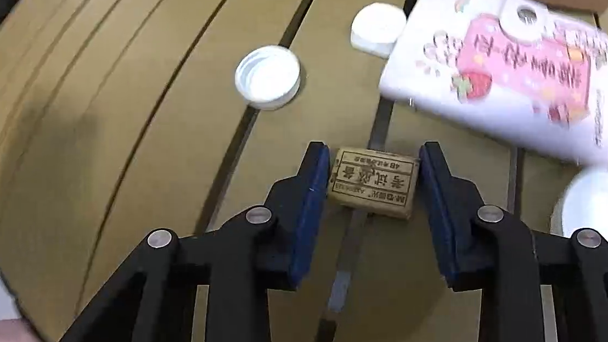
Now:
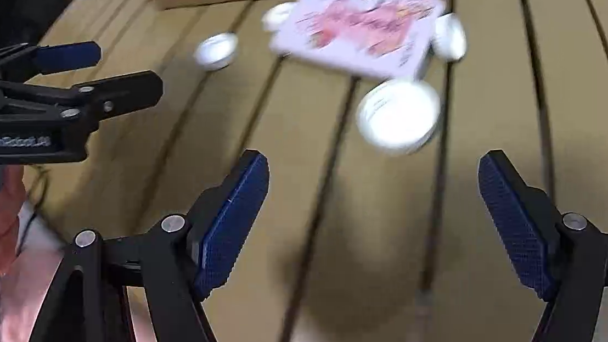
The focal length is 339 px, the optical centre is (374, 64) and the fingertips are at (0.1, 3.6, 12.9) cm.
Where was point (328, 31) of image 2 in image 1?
[482, 71]
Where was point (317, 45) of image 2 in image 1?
[468, 95]
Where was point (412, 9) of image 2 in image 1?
[586, 49]
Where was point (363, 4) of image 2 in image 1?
[522, 31]
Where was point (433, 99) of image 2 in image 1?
out of view
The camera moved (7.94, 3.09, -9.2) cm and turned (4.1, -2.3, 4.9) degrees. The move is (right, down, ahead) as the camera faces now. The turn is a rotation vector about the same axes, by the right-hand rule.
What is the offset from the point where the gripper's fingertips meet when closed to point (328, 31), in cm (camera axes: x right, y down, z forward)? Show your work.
Same point in image 1: (482, 71)
Lens distortion: small
Without the rotation = (482, 71) rotated by (-4.1, 2.3, -4.9) degrees = (499, 86)
Shift in x = 499 - 328 = 171 px
Pixels from centre = 499 - 374 = 125 px
Depth = (focal length · move right - pixels from centre · move ahead) / shift = (339 · 7.94 - 125 · (-9.2)) / 171 = (2691.66 - (-1150)) / 171 = 3841.66 / 171 = 22.5 cm
Right of the camera = (x - centre x) · depth / focal length = (328 - 374) · 22.5 / 339 = -3.1 cm
Down from the camera = (y - centre y) · depth / focal length = (31 - 64) · 22.5 / 339 = -2.2 cm
Offset = (right, down, depth) - fingertips = (-3.1, -2.2, 22.5) - (0.1, 3.6, 12.9) = (-3.2, -5.8, 9.6) cm
Would the fingertips close on that exact spot? no
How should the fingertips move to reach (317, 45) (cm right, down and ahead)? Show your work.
Same point in image 1: (468, 95)
Lens distortion: small
Without the rotation = (468, 95) rotated by (-4.1, 2.3, -4.9) degrees = (487, 111)
Shift in x = 487 - 317 = 170 px
Pixels from centre = 487 - 374 = 113 px
Depth = (focal length · move right - pixels from centre · move ahead) / shift = (339 · 7.94 - 113 · (-9.2)) / 170 = (2691.66 - (-1039.6)) / 170 = 3731.26 / 170 = 21.9 cm
Right of the camera = (x - centre x) · depth / focal length = (317 - 374) · 21.9 / 339 = -3.7 cm
Down from the camera = (y - centre y) · depth / focal length = (45 - 64) · 21.9 / 339 = -1.2 cm
Offset = (right, down, depth) - fingertips = (-3.7, -1.2, 21.9) - (0.1, 3.6, 12.9) = (-3.8, -4.8, 9.0) cm
Would the fingertips close on that exact spot? no
